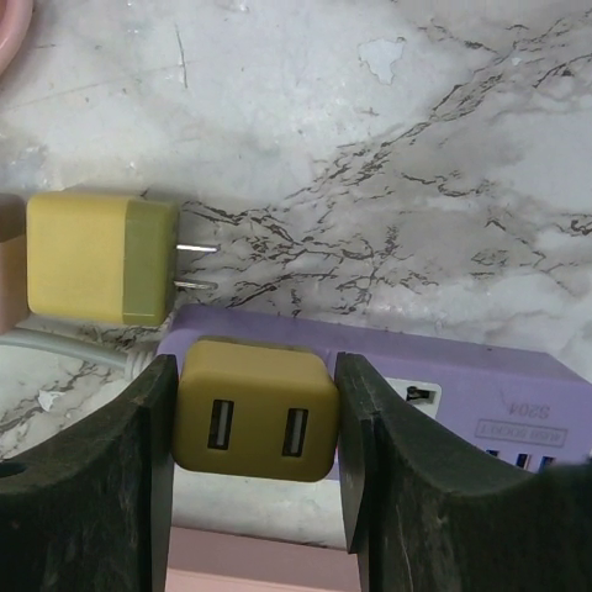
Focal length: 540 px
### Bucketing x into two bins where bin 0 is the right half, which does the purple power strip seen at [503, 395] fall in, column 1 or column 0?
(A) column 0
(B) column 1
A

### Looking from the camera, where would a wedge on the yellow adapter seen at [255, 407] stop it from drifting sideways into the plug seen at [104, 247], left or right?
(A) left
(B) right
A

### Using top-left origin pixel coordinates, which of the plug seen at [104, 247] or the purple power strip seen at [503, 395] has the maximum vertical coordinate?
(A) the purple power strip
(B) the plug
A

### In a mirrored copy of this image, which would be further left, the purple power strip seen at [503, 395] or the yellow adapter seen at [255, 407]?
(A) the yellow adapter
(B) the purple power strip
B

